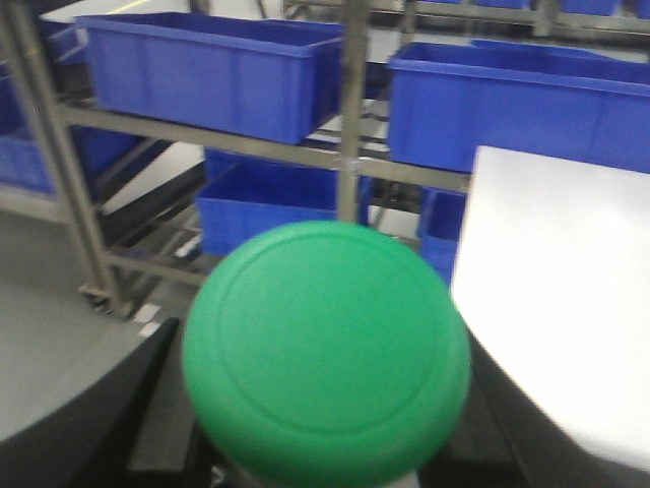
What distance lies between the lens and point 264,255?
0.083 metres

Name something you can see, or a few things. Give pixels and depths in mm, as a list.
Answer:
- green button [325,351]: 74 mm

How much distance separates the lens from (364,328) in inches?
2.99

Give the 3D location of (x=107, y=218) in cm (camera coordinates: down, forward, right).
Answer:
(-1.2, 131.0, -53.2)

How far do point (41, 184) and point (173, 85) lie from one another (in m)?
0.590

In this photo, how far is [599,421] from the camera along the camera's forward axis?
0.414m

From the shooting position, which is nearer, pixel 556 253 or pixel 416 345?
pixel 416 345

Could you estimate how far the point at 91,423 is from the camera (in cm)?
7.4

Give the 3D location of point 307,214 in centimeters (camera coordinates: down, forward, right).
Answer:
(-2.1, 119.0, -1.2)

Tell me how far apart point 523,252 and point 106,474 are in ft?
1.940

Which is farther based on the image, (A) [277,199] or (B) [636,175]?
(A) [277,199]

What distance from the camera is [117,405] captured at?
7.9 cm

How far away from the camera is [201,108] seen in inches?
37.04

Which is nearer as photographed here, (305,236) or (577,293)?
(305,236)

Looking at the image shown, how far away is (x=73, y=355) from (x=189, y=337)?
1486 millimetres

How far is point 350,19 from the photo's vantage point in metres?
0.767

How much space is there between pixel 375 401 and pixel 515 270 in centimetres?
54.3

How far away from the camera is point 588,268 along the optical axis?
1.865 feet
